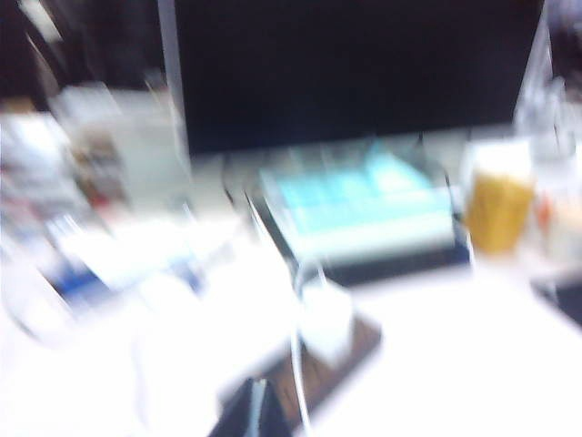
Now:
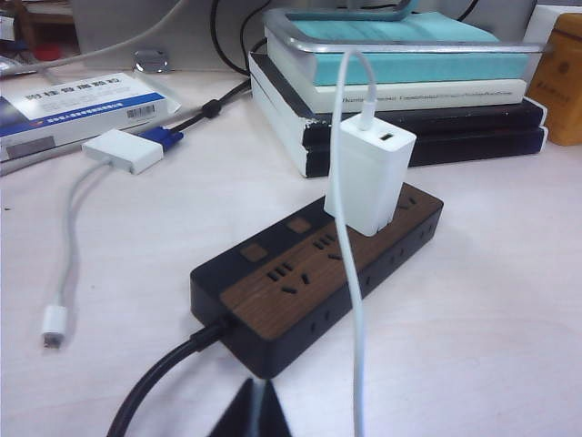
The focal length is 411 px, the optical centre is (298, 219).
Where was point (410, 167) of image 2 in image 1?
[369, 289]
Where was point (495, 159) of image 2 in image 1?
[433, 277]
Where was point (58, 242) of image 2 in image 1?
[131, 372]
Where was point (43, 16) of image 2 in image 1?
[97, 177]
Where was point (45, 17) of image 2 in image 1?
[99, 177]
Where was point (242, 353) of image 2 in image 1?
out of view
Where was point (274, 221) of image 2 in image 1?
[271, 345]
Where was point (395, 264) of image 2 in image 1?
[350, 376]
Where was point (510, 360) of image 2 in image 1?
out of view
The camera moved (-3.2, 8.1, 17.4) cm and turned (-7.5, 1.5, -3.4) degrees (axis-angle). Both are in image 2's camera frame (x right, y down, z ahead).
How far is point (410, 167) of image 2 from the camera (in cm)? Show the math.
Same point in image 1: (369, 289)
Lens distortion: small
Without the rotation = (369, 289) rotated by (7.5, -1.5, 3.4) degrees = (354, 238)
Shift in y = 238 − 167 = 71 px
Pixels from centre = 238 − 219 = 19 px
Depth = (focal length × move down − pixels from centre × move ahead) ÷ shift = (411 × 8.1 − 19 × 17.4) ÷ 71 = (3329.1 − 330.6) ÷ 71 = 2998.5 ÷ 71 = 42.2 cm
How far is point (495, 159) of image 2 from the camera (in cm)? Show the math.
Same point in image 1: (433, 277)
Lens distortion: small
Without the rotation = (433, 277) rotated by (7.5, -1.5, 3.4) degrees = (418, 230)
Shift in x = 418 − 495 = -77 px
Pixels from centre = 418 − 298 = 120 px
Depth = (focal length × move right − pixels from centre × move ahead) ÷ shift = (411 × (-3.2) − 120 × 17.4) ÷ (-77) = (-1315.2 − 2088) ÷ (-77) = -3403.2 ÷ (-77) = 44.2 cm
